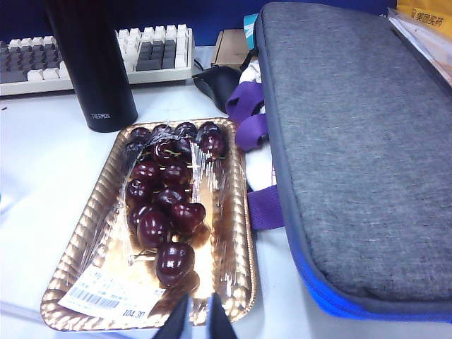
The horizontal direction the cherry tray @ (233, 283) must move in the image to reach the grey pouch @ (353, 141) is right.
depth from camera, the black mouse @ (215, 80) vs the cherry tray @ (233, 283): farther
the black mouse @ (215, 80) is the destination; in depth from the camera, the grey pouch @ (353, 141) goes farther
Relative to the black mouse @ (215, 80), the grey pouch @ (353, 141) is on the right in the image.
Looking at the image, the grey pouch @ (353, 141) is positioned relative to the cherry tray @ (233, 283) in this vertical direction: up.
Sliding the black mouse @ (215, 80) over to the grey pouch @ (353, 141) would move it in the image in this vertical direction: down.
